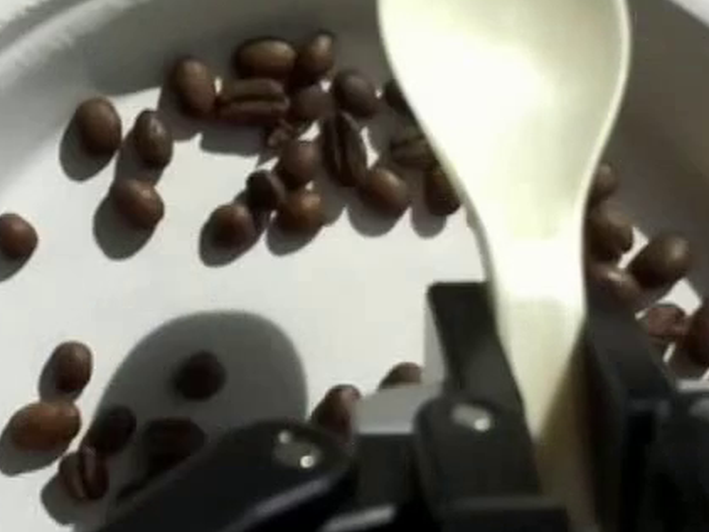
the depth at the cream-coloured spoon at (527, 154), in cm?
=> 16.6 centimetres
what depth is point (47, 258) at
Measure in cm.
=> 21.5 centimetres
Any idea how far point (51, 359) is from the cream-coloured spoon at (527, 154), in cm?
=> 9.6 centimetres
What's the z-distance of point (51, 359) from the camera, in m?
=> 0.215 metres
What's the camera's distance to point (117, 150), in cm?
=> 21.4 centimetres
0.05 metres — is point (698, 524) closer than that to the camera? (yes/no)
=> no
